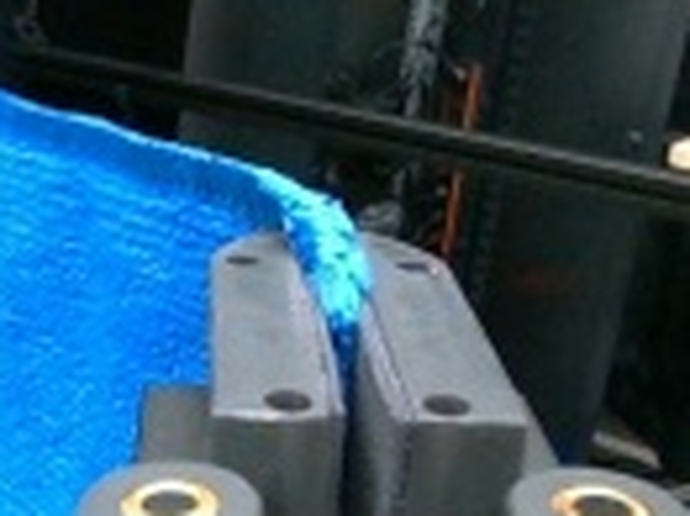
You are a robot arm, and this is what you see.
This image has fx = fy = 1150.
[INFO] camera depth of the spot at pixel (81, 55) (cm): 148
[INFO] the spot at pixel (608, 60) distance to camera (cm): 170
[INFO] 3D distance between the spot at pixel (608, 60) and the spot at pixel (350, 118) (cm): 59
